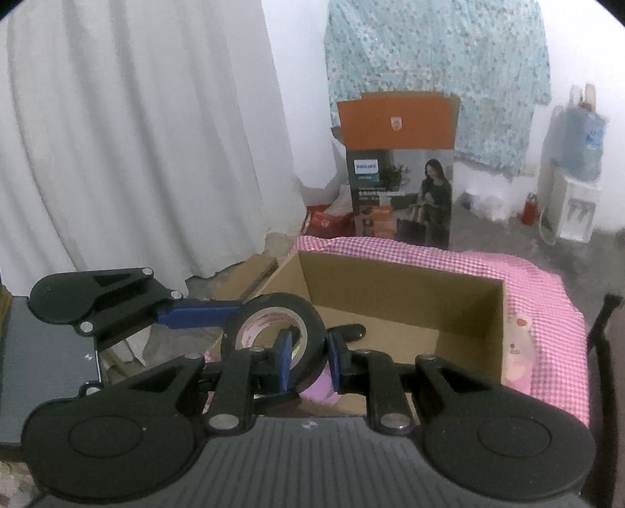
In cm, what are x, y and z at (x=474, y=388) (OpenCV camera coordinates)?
(4.4, 3.6, 6.5)

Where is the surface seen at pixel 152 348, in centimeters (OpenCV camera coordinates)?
(-67.8, 39.0, 106.8)

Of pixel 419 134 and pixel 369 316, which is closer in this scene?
pixel 369 316

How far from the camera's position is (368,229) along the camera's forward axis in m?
1.27

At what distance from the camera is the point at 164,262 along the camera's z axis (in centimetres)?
118.2

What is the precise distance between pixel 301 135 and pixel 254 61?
0.45 metres

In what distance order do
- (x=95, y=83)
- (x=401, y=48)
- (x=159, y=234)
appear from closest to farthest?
1. (x=95, y=83)
2. (x=159, y=234)
3. (x=401, y=48)

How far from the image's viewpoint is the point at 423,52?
1223mm

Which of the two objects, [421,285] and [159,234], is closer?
[421,285]

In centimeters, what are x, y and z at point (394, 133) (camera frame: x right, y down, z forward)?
(29.7, -44.2, 98.4)

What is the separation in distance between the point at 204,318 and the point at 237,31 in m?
1.43

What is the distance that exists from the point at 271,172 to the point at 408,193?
70.8cm

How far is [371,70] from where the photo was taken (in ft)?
4.64

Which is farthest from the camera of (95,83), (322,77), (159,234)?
(322,77)

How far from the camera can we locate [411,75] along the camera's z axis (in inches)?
52.42

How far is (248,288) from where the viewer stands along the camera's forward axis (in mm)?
1025

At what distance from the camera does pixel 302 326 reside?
0.469ft

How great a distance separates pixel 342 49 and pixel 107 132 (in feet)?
4.31

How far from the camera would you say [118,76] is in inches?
30.48

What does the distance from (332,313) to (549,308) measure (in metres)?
0.37

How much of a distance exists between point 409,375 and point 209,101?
1354 mm

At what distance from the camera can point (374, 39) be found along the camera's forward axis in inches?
51.04
